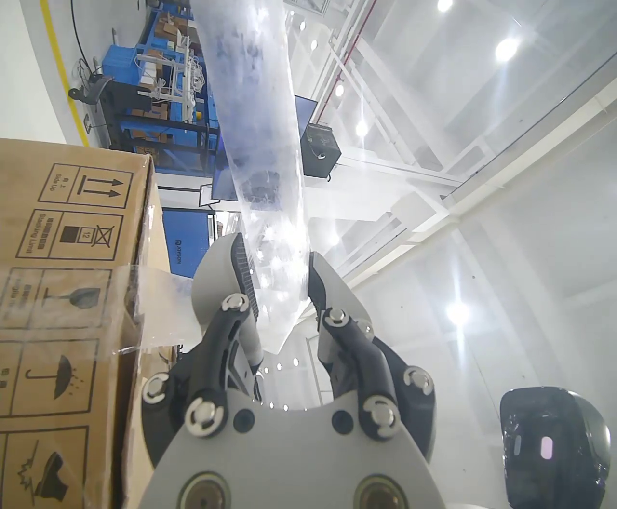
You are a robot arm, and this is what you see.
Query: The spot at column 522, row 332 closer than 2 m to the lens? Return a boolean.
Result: false
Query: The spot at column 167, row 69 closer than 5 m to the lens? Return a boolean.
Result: true
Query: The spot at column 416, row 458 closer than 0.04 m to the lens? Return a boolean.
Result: false
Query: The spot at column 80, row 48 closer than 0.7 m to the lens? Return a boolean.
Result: false
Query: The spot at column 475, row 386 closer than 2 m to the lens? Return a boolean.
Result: false
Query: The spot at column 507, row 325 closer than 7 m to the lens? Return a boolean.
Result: true
